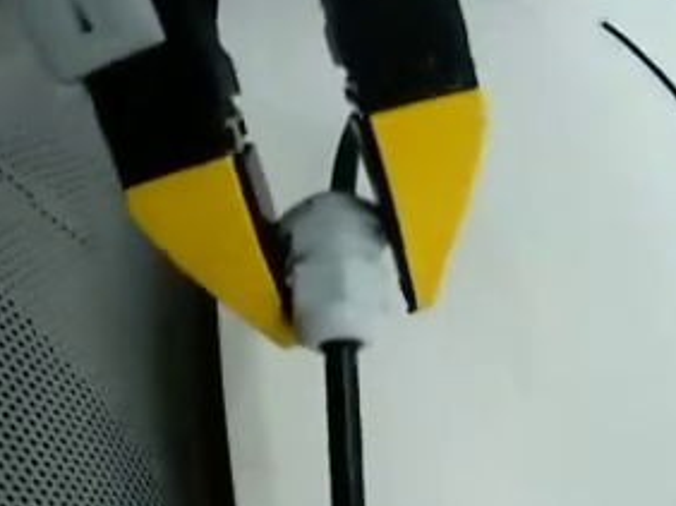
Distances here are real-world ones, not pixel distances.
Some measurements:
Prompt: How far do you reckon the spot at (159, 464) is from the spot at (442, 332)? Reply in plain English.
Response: The spot at (159, 464) and the spot at (442, 332) are 0.126 m apart.

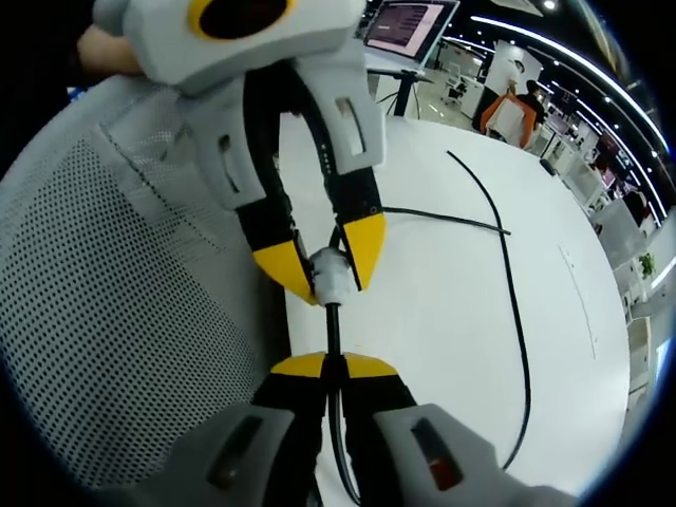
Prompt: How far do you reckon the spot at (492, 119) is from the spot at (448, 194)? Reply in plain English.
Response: The spot at (492, 119) and the spot at (448, 194) are 3.014 m apart.

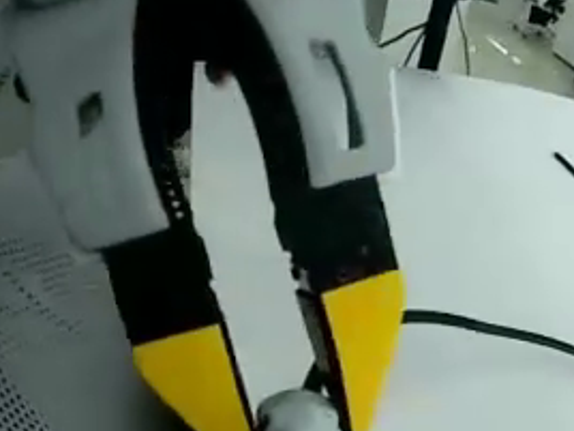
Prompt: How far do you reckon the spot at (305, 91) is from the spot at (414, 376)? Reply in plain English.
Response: The spot at (305, 91) and the spot at (414, 376) are 0.195 m apart.

